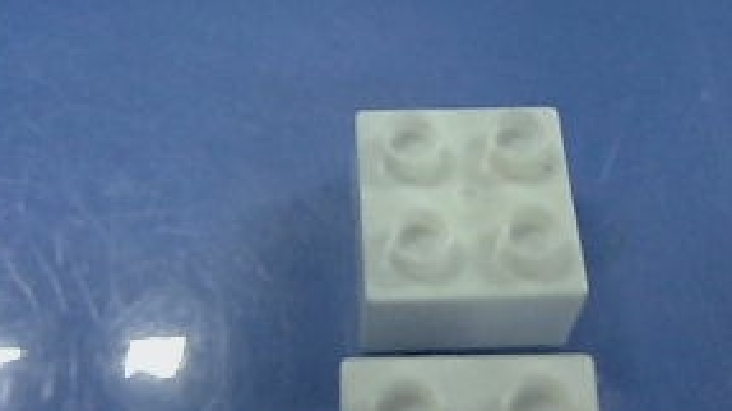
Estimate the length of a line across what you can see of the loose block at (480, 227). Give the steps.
True size ≈ 3.1 cm
Opposite edges: (361, 231), (575, 224)
Size in pixels = √((575 − 361)² + (231 − 224)²) = 214 px
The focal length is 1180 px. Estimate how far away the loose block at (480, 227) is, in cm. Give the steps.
Distance from the camera = focal length × true size ÷ size in pixels = 1180 × 3.1 ÷ 214 = 17.1 cm
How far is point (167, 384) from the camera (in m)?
0.177
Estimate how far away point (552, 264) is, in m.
0.169
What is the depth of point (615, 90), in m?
0.214
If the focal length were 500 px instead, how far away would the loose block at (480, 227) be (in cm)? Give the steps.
Distance from the camera = focal length × true size ÷ size in pixels = 500 × 3.1 ÷ 214 = 7.2 cm
